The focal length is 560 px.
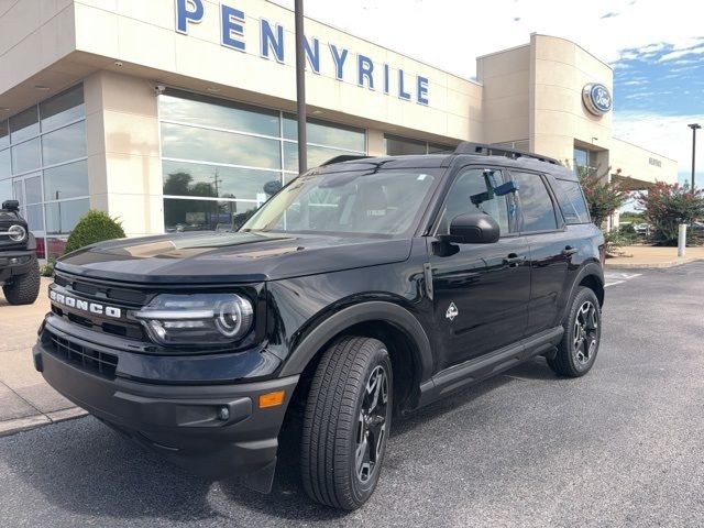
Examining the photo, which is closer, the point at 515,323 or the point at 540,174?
the point at 515,323

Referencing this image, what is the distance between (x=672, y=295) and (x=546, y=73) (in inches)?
587

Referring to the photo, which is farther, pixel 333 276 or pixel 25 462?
pixel 25 462

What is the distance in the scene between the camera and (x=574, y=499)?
2.84m

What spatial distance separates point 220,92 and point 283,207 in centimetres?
1124

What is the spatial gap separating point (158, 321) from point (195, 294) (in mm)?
188

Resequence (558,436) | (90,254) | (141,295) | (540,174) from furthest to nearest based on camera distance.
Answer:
1. (540,174)
2. (558,436)
3. (90,254)
4. (141,295)

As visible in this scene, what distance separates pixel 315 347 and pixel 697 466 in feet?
7.94

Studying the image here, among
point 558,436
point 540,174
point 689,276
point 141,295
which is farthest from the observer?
point 689,276

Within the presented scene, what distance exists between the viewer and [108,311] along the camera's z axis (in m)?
2.51

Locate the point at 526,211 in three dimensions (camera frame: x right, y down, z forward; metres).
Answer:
(1.34, -0.40, 4.28)

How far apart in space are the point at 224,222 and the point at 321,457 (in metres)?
12.6

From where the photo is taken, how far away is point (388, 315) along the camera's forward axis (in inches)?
110

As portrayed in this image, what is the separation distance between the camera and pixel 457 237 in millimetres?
3123

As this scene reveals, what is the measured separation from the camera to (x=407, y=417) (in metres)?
3.99

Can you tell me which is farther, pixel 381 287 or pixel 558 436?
pixel 558 436

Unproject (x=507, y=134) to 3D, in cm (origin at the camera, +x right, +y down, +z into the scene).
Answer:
(653, -542, 2334)

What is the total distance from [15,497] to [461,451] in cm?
247

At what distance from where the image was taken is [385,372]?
2875 millimetres

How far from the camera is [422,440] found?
358cm

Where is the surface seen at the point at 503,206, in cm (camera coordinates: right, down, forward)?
(109, -42, 403)

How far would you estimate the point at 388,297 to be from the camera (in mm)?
2822

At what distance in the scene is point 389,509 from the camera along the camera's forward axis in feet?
9.03
